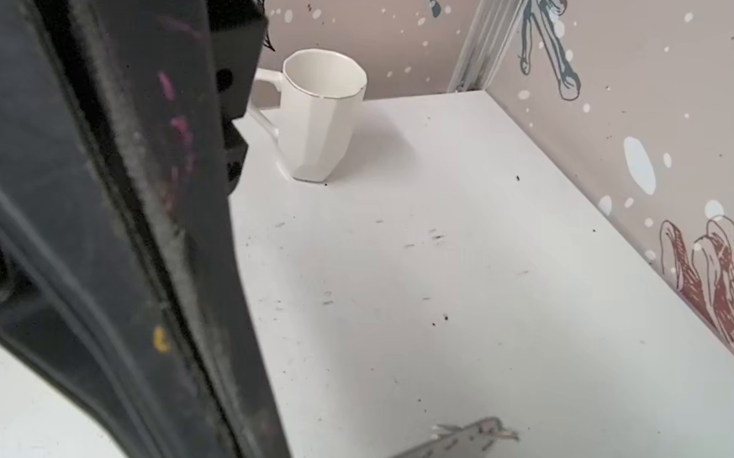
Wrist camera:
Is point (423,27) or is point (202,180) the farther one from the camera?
point (423,27)
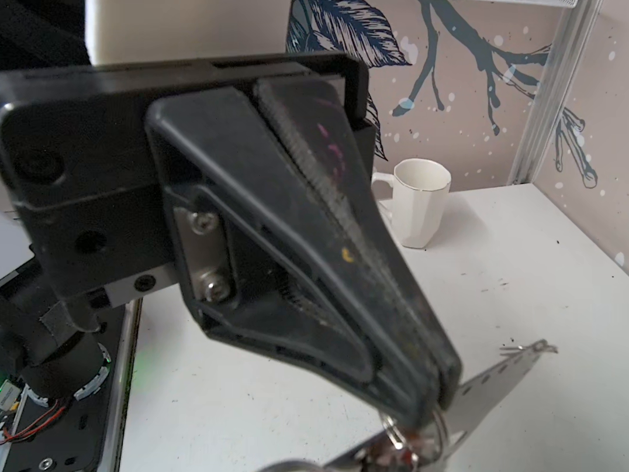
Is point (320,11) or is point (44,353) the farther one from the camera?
point (320,11)
